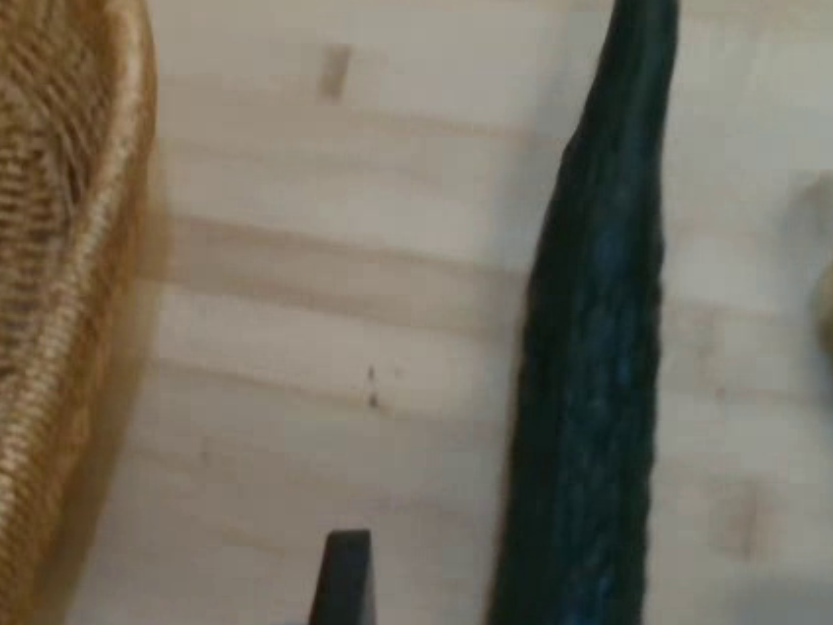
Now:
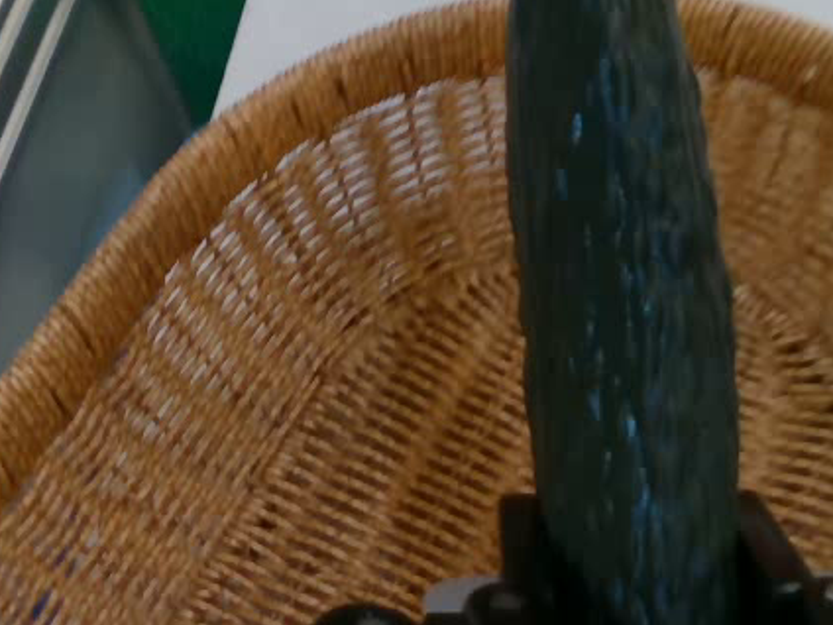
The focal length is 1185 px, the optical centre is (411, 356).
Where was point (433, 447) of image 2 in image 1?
out of view
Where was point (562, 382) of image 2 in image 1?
moved
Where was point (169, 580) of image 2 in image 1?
out of view
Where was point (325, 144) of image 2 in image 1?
out of view
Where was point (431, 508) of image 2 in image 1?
out of view
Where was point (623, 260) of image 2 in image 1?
moved
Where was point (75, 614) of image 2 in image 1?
out of view
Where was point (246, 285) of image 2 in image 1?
out of view
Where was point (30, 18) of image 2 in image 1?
out of view
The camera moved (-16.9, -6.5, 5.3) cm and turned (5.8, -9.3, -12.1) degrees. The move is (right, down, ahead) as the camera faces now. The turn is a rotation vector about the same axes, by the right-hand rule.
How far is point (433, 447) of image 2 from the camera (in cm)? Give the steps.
Same point in image 1: out of view, so can't triangulate
Depth ≈ 36.1 cm
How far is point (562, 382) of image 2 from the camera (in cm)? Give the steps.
Same point in image 1: it moved, so can't triangulate
Depth ≈ 14.8 cm
